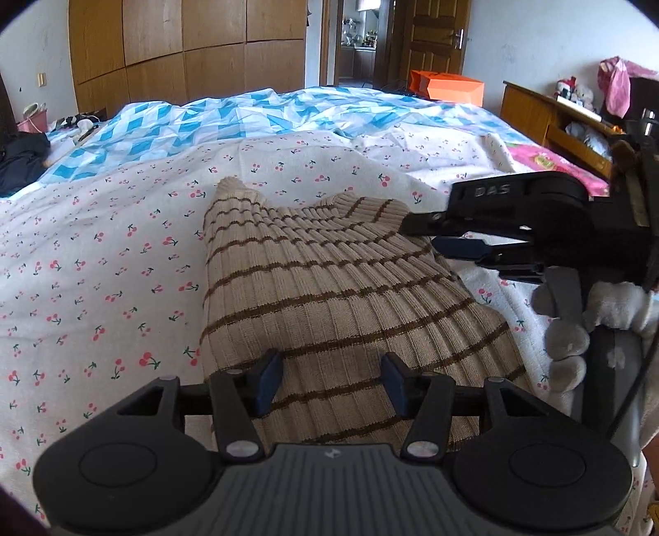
Say the depth of pixel (525, 245). (in millimetres) Roughly is fine. About 173 mm
Tell me which of pixel (115, 157) and pixel (205, 178) is more distant from the lens. Pixel (115, 157)
From the camera's point of view, which is nearer: pixel (120, 299) or pixel (438, 97)? Pixel (120, 299)
Compared with pixel (248, 123), is pixel (180, 218) farther from the camera? True or false? False
